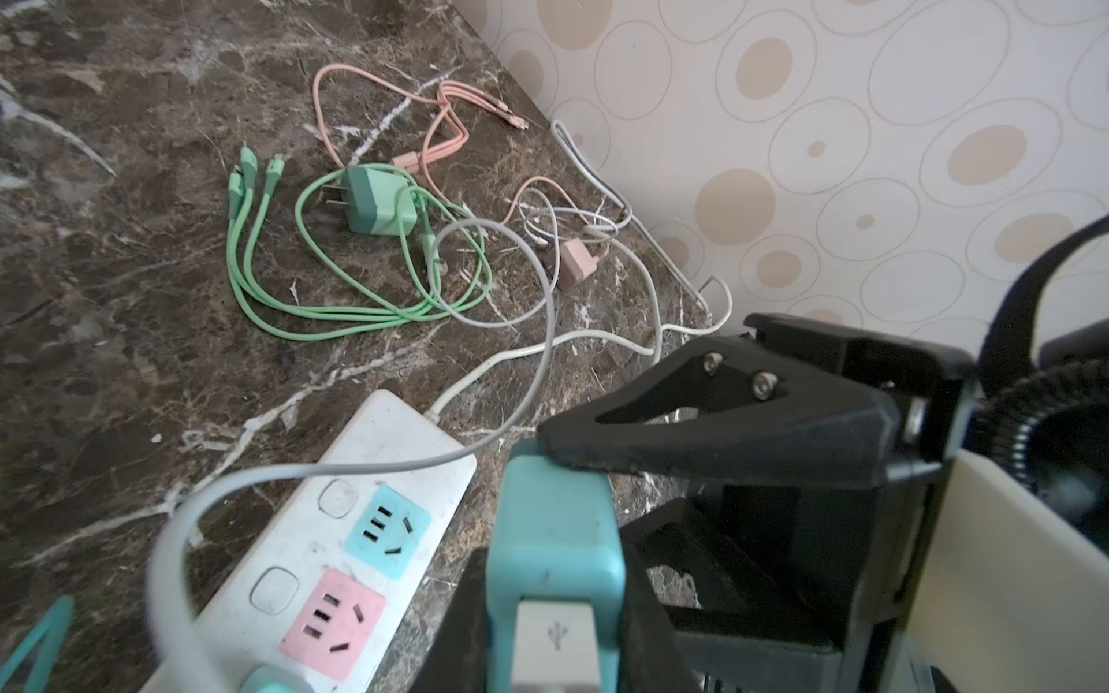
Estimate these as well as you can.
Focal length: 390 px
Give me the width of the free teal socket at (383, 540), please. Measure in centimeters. 3.4 cm
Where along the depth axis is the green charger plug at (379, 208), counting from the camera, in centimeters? 28.2 cm
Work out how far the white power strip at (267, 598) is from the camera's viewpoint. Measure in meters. 0.170 m
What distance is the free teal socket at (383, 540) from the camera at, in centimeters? 20.6 cm
